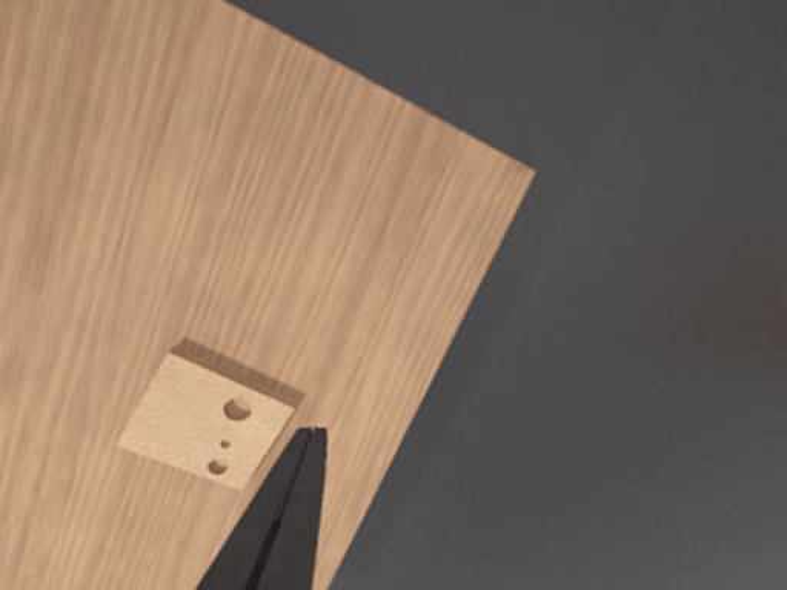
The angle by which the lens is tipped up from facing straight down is 19°.
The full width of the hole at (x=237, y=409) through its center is 2 cm.
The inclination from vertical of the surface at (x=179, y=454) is 90°.
